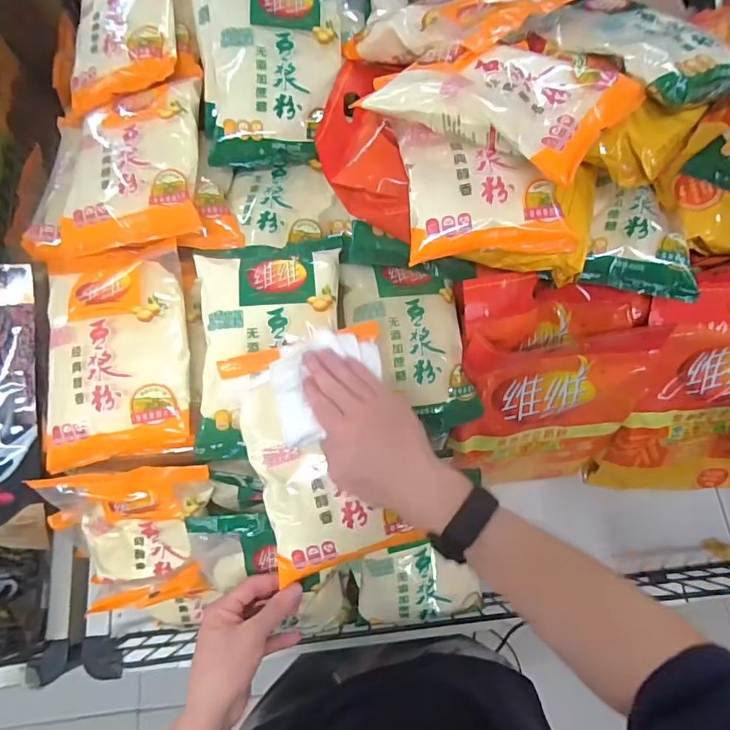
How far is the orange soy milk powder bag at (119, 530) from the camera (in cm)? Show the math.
Endpoints: (27, 483), (211, 483)
True size ≈ 20.2 cm
Size in pixels = 211 - 27 = 184 px
Focal length ≈ 490 px
Distance from the camera = focal length × true size / size in pixels = 490 × 20.2 / 184 = 53.8 cm
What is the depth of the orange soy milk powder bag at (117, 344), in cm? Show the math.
Endpoints: (112, 251), (118, 457)
True size ≈ 22.1 cm
Size in pixels = √((118 - 112)² + (457 - 251)²) = 206 px
Distance from the camera = focal length × true size / size in pixels = 490 × 22.1 / 206 = 52.6 cm
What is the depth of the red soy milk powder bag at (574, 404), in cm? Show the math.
Endpoints: (454, 461), (671, 330)
True size ≈ 33.5 cm
Size in pixels = √((671 - 454)² + (461 - 330)²) = 253 px
Distance from the camera = focal length × true size / size in pixels = 490 × 33.5 / 253 = 64.9 cm
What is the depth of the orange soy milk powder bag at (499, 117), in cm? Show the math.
Endpoints: (355, 106), (644, 93)
True size ≈ 27.3 cm
Size in pixels = √((644 - 355)² + (106 - 93)²) = 289 px
Distance from the camera = focal length × true size / size in pixels = 490 × 27.3 / 289 = 46.3 cm
